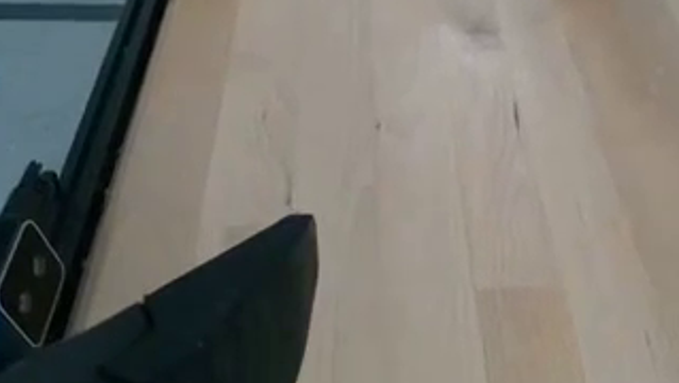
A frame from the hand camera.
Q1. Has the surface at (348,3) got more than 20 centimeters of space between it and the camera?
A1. Yes

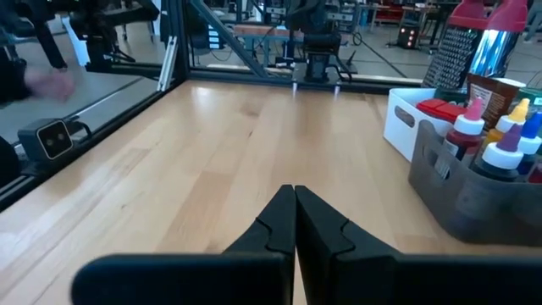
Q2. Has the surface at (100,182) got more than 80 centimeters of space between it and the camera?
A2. No

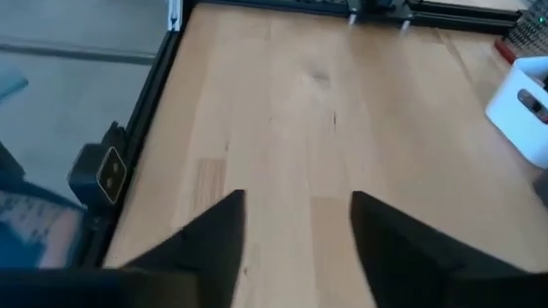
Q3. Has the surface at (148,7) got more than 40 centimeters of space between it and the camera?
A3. Yes

